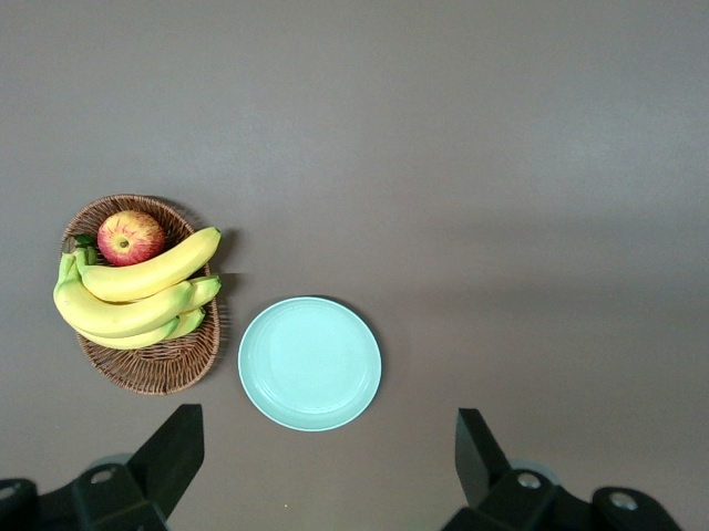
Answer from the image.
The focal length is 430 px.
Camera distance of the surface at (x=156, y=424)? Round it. 65 cm
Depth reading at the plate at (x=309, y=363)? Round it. 61 cm
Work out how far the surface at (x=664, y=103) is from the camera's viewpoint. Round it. 53 cm
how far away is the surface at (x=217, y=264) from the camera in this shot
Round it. 60 cm
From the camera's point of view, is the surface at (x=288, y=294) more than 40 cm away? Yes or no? Yes
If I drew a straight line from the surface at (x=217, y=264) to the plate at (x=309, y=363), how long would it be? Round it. 19 cm
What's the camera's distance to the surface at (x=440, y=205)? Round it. 57 cm
